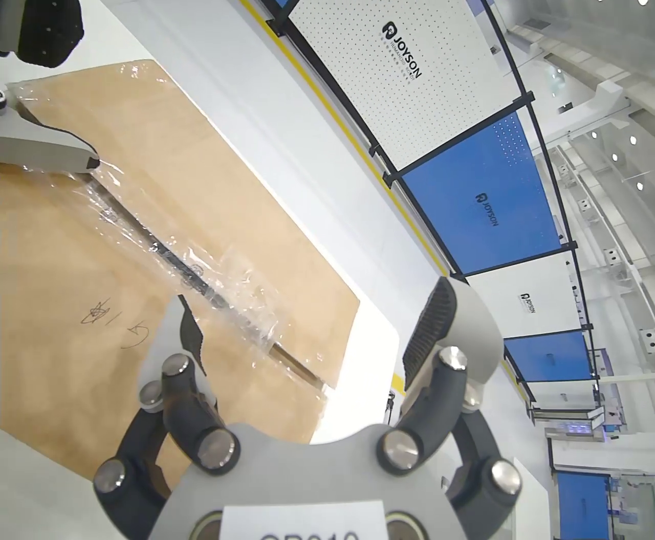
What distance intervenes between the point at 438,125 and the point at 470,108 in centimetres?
24.6

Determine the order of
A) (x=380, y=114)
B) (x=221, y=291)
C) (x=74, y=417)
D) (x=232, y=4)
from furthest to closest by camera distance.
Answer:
1. (x=380, y=114)
2. (x=232, y=4)
3. (x=221, y=291)
4. (x=74, y=417)

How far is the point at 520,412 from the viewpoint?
11.316 feet

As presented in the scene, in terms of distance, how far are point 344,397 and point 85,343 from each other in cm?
43.2

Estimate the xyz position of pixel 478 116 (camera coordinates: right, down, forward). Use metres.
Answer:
(1.217, -1.157, 1.763)

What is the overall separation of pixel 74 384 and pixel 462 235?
2.949 m

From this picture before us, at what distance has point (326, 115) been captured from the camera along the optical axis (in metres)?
1.912

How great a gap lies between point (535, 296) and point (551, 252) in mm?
641

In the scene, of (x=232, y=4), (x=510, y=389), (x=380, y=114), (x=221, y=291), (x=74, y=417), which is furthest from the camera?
(x=510, y=389)

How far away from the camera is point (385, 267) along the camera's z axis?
190.6 centimetres

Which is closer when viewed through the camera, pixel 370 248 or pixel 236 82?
pixel 236 82

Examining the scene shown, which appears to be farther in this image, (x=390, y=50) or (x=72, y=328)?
(x=390, y=50)

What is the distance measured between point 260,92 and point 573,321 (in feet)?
12.822

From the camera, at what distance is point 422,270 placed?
237.7 cm

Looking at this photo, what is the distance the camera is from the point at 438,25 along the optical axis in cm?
145.6

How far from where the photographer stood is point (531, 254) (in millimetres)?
2362

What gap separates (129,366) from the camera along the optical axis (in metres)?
0.152

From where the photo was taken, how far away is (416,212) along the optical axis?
263.8 cm

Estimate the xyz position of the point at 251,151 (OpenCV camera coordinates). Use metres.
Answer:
(-0.344, -0.624, 1.293)

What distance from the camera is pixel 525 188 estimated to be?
198.8 centimetres

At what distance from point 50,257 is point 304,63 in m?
2.407

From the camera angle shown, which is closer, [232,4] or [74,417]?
[74,417]

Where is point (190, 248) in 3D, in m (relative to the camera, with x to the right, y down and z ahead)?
(-0.098, -0.017, 0.192)
